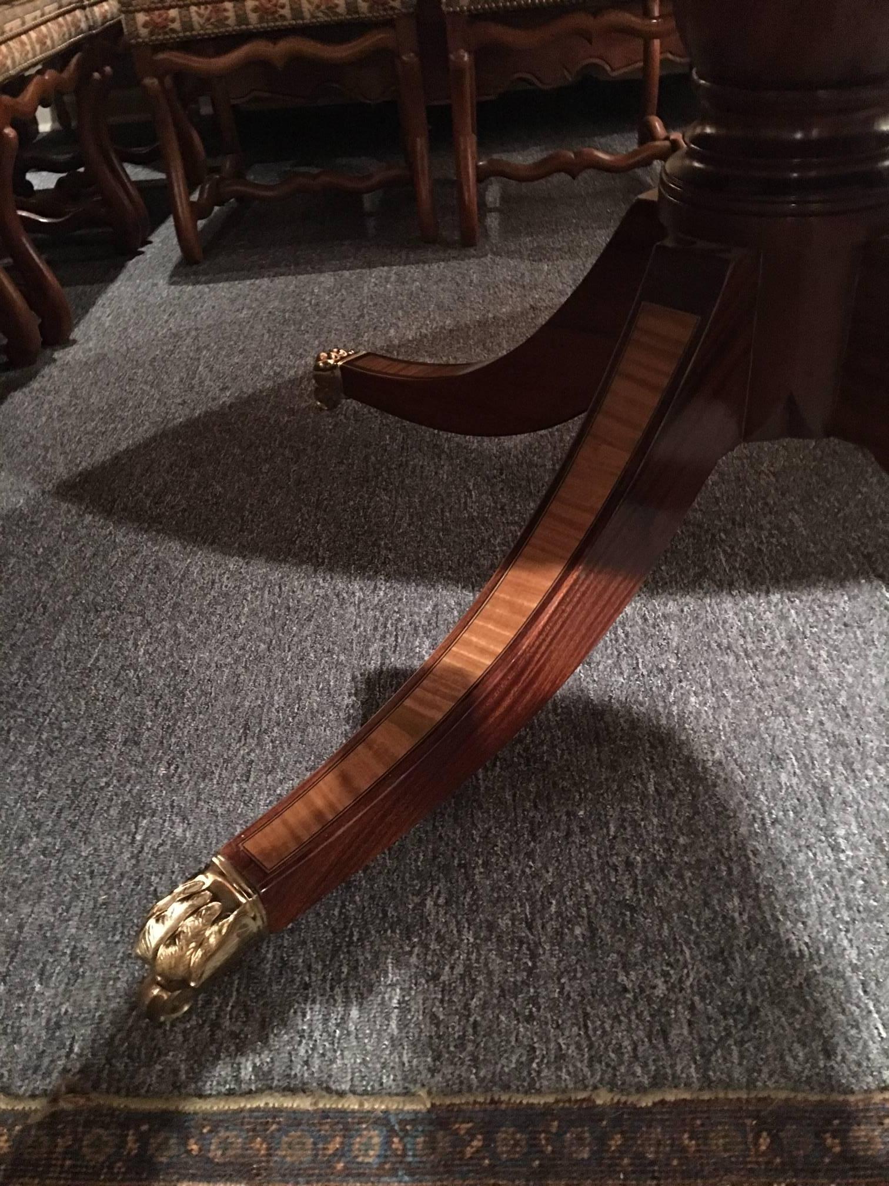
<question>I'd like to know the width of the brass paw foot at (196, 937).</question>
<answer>approx. 0.2ft</answer>
